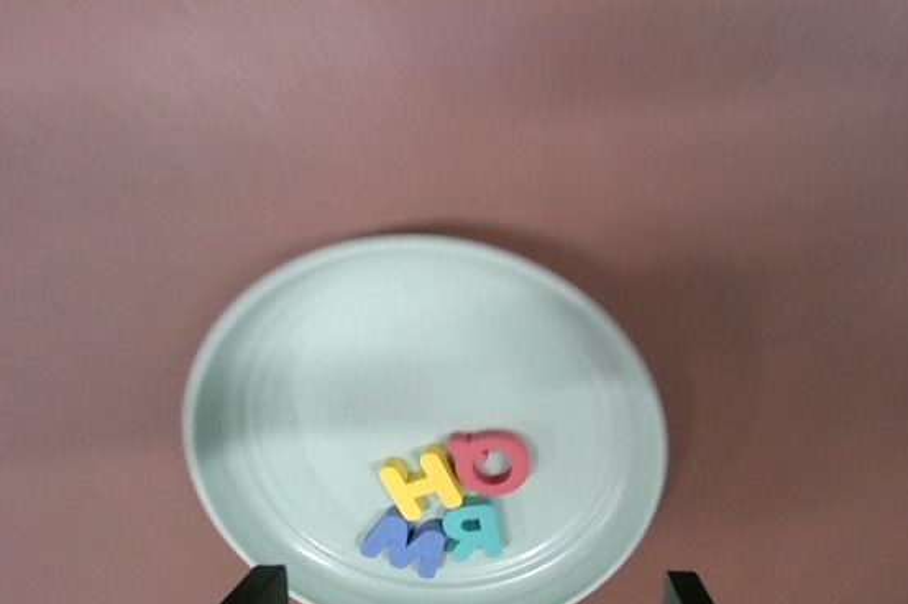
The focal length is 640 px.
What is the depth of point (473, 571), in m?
0.32
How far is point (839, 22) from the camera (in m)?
0.22
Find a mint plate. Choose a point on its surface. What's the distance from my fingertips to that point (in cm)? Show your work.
Where the fingertips would meet: pixel (477, 602), depth ~ 16.4 cm
Mint plate: pixel (316, 356), depth ~ 27.3 cm
Forward = object depth - fingertip depth = 27.3 - 16.4 = 10.9 cm
Right of the fingertips ~ -7.6 cm
Down from the fingertips ~ -6.4 cm
Total distance = sqrt(forward**2 + right**2 + down**2) = sqrt(10.9**2 + (-7.6)**2 + (-6.4)**2) = 14.7 cm
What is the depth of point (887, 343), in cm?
27.7
